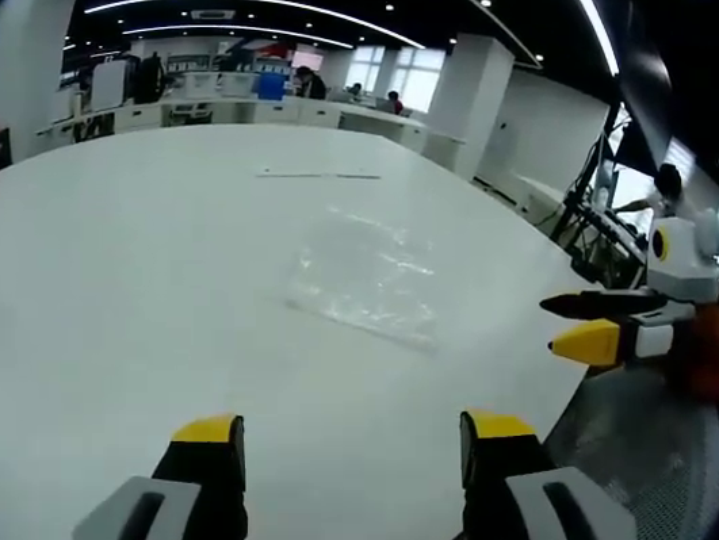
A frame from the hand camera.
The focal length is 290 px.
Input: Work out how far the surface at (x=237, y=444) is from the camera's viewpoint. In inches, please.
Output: 3.1 in.
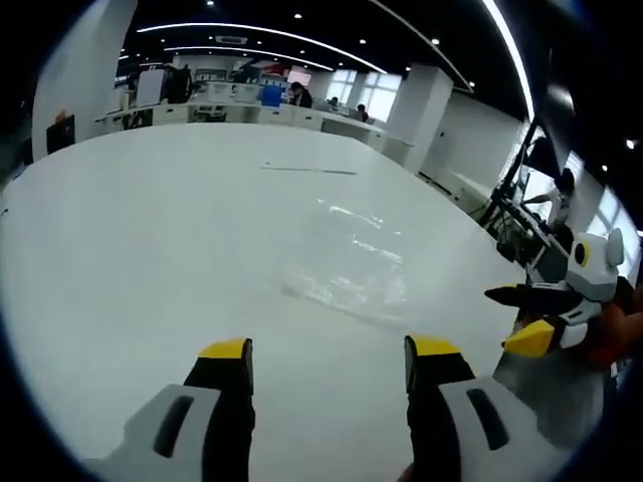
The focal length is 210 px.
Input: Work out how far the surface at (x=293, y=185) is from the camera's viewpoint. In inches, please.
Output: 17.8 in.
